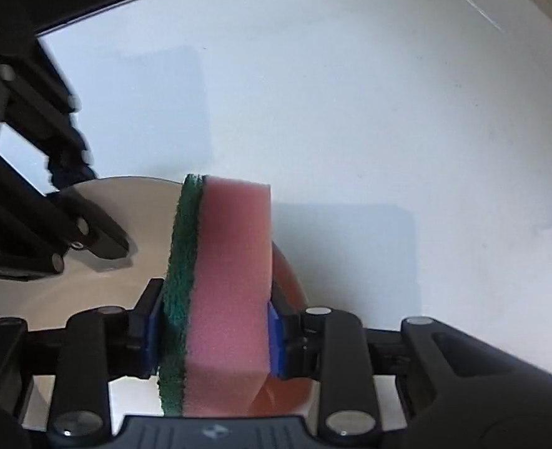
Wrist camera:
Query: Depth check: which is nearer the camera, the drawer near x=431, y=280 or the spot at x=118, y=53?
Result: Not in frame
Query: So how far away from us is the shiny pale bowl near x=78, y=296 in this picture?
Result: 236 mm
